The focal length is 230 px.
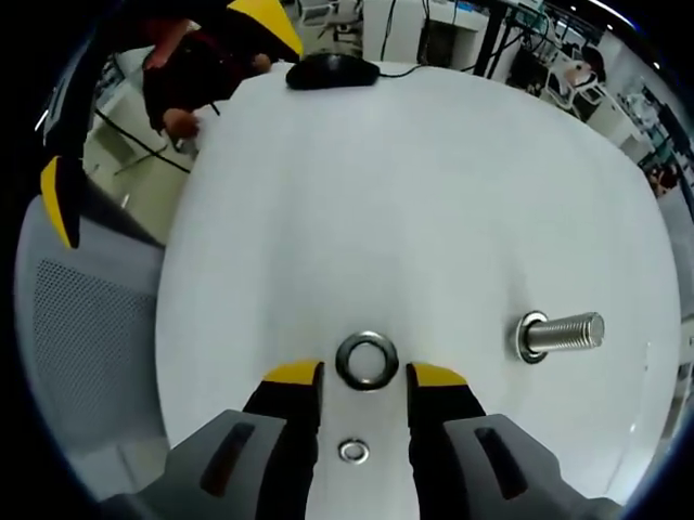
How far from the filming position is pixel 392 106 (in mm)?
188

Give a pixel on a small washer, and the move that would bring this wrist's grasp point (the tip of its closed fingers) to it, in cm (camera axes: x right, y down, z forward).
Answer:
(355, 450), offset (-0.4, 4.9, -2.1)

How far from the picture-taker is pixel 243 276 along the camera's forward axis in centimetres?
13.9

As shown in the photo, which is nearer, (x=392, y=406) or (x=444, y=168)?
(x=392, y=406)

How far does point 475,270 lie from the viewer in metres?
0.137

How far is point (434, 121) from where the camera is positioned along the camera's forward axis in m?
0.181

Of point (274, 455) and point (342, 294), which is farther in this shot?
point (342, 294)

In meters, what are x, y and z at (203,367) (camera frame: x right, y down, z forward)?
(-0.103, 0.070, 0.120)

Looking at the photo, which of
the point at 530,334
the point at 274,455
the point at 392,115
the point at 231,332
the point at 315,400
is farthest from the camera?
the point at 392,115

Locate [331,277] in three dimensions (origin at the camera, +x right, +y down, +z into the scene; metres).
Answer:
(-0.014, 0.008, 0.138)

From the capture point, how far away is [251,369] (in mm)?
121

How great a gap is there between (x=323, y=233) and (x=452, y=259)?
0.279 ft

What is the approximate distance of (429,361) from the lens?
121 millimetres

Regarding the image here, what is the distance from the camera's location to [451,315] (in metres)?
0.129

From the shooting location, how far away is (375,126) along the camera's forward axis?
0.585ft

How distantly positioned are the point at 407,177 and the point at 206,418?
22.9 centimetres

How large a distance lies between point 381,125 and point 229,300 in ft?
0.617

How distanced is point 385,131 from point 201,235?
175 millimetres

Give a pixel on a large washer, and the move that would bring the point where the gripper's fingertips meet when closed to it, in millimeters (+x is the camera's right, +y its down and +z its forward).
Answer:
(368, 359), offset (4, -9, -3)
